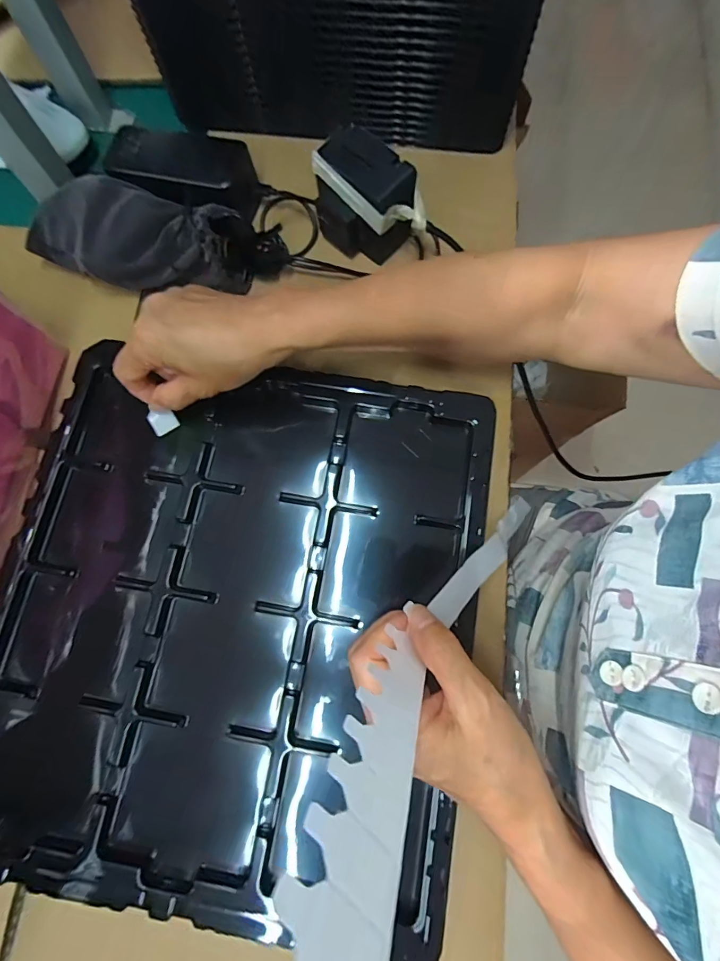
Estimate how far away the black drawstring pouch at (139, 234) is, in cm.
37.7
